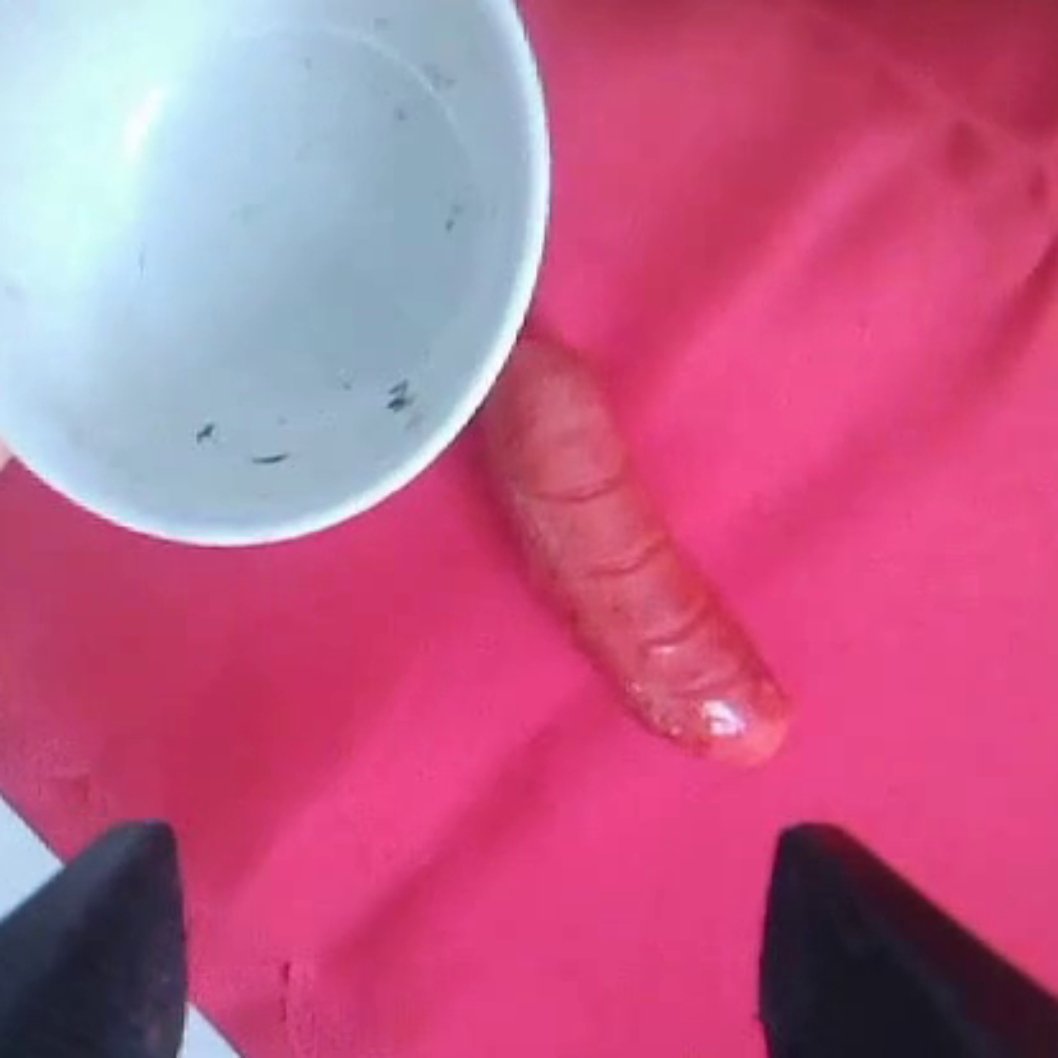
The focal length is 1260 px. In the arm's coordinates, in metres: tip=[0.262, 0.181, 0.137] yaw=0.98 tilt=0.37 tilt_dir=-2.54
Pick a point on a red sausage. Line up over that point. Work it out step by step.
Red sausage: pixel (655, 624)
Going straight down, the gripper lands at: (697, 603)
Gap right in the picture ~ -0.007 m
Gap up in the picture ~ -0.004 m
Picture right, in the arm's axes = (cos(yaw), sin(yaw)) = (cos(0.98), sin(0.98)) = (0.557, 0.830)
Picture up, in the arm's axes = (-sin(yaw), cos(yaw)) = (-0.830, 0.557)
Move = gap right * picture right + gap up * picture up = -0.007 * (0.557, 0.830) + (-0.004) * (-0.830, 0.557) = (-0.001, -0.008) m
Target = tip + move = (0.262, 0.181) + (-0.001, -0.008) = (0.261, 0.173) m
Length of the move = sqrt((-0.001)**2 + (-0.008)**2) = 0.008 m
Lined up already (within 0.02 m)? 0.008 < 0.02, so yes
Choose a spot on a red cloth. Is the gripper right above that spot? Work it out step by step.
Red cloth: pixel (921, 279)
Going straight down, the gripper lands at: (697, 603)
Gap right in the picture ~ 0.034 m
Gap up in the picture ~ 0.061 m
Picture right, in the arm's axes = (cos(yaw), sin(yaw)) = (cos(0.98), sin(0.98)) = (0.557, 0.830)
Picture up, in the arm's axes = (-sin(yaw), cos(yaw)) = (-0.830, 0.557)
Move = gap right * picture right + gap up * picture up = 0.034 * (0.557, 0.830) + 0.061 * (-0.830, 0.557) = (-0.032, 0.062) m
Target = tip + move = (0.262, 0.181) + (-0.032, 0.062) = (0.230, 0.243) m
Length of the move = sqrt((-0.032)**2 + 0.062**2) = 0.070 m
Lined up (within 0.02 m)? 0.070 >= 0.02, so no
